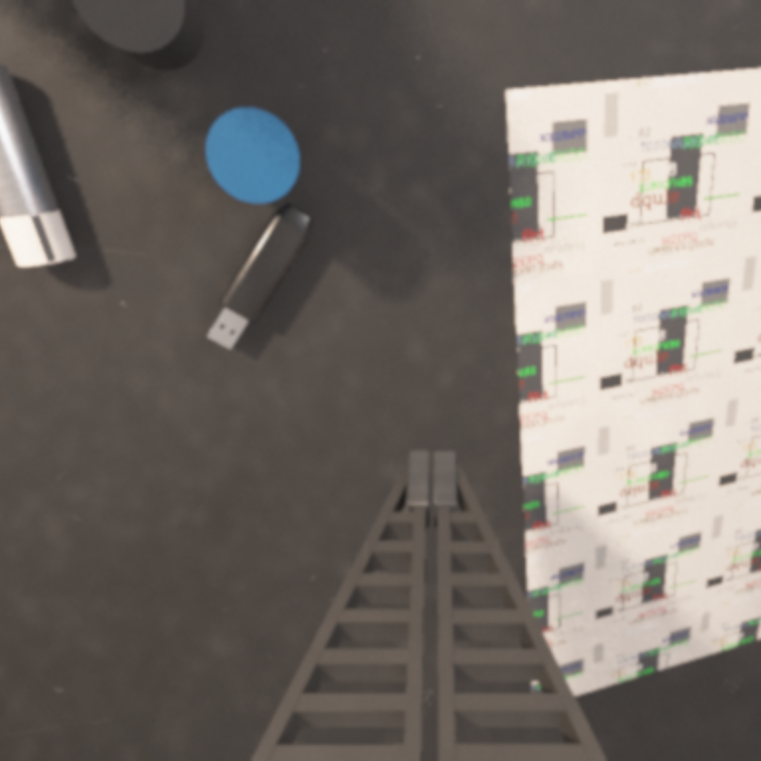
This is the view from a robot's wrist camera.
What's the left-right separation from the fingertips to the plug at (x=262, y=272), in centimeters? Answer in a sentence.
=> Centering the tool tip on the plug at (x=262, y=272) calls for a sideways translation of 5.3 cm to the left.
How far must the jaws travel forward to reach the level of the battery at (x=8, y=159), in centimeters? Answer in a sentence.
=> Along where the gripper points, the separation between its tips and the battery at (x=8, y=159) is 5.1 cm.
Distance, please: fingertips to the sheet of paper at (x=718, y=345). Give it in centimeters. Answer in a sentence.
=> The gap between the jaw tips and the sheet of paper at (x=718, y=345) is about 15.7 cm.
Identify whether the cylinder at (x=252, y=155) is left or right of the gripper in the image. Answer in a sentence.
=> Aligning the TCP with the cylinder at (x=252, y=155) requires a shift to the left.
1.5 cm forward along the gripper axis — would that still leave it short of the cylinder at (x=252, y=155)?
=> Yes.
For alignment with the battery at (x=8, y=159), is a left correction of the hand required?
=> Yes.
